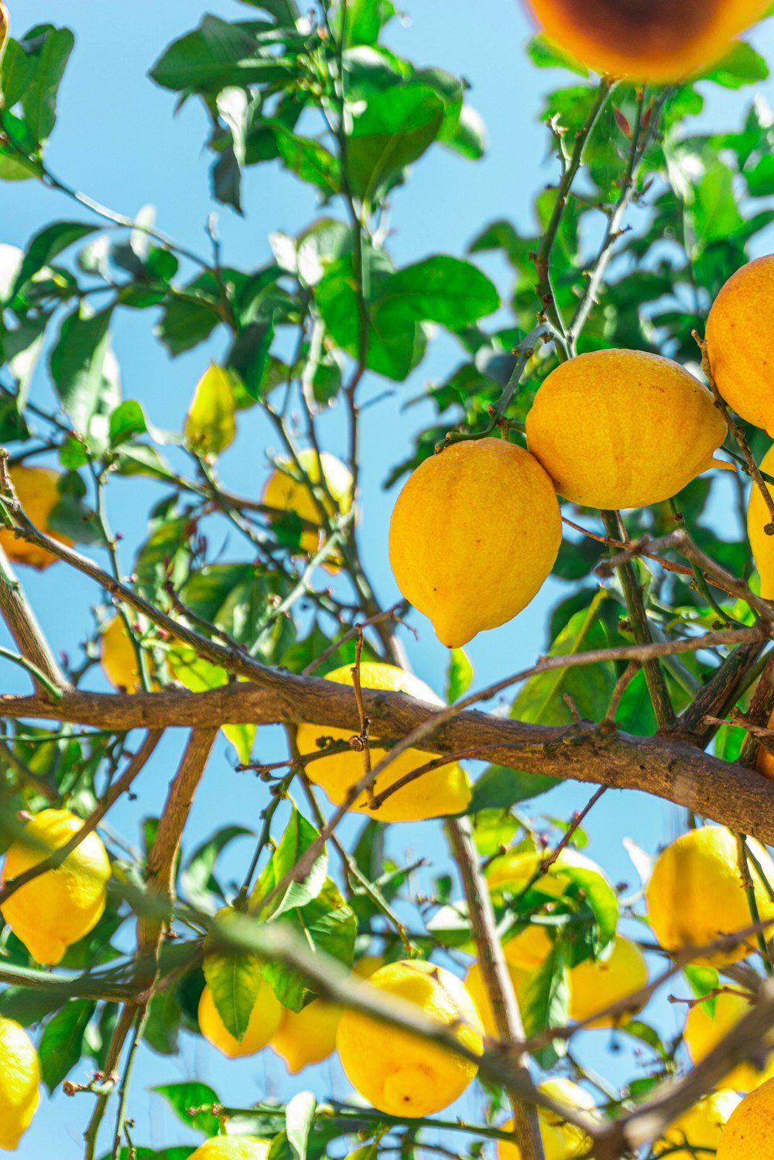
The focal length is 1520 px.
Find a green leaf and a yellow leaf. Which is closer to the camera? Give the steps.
Green leaf: at (217, 59), depth ≈ 93.0 cm
Yellow leaf: at (211, 413), depth ≈ 113.3 cm
Comparison: 93.0 < 113.3
Closer to the camera: green leaf
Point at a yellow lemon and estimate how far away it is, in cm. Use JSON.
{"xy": [474, 536], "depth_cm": 66.1}
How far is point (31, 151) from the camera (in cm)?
96.3
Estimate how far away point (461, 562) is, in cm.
66.6
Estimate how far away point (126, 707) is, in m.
0.758
